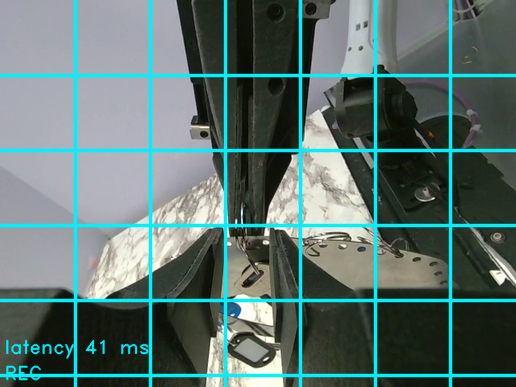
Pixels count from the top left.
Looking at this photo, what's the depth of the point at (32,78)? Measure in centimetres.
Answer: 64.9
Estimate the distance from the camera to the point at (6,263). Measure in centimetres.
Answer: 68.1
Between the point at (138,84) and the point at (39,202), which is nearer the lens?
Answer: point at (138,84)
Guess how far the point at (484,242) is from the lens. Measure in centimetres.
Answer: 33.1
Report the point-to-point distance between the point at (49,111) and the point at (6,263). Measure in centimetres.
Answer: 34.7
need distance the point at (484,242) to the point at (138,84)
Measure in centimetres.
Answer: 67.5
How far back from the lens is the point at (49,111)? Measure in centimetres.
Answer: 69.5
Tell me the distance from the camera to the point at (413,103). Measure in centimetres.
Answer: 39.1
